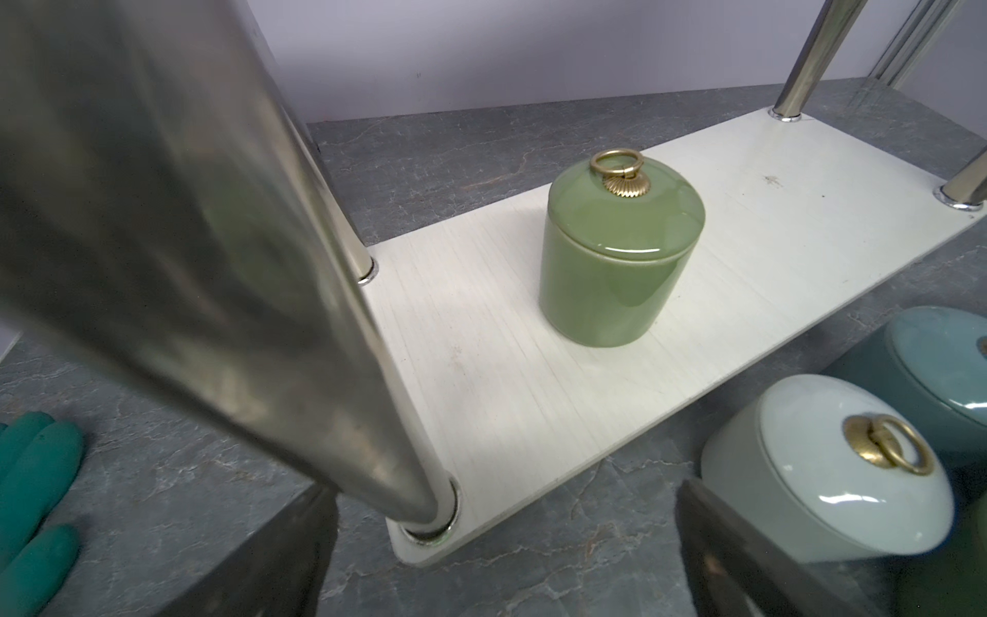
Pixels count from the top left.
The true width of the glossy olive green canister at x=625, y=219 is 67 mm.
The image puts the glossy olive green canister at x=625, y=219 at a depth of 154 mm.
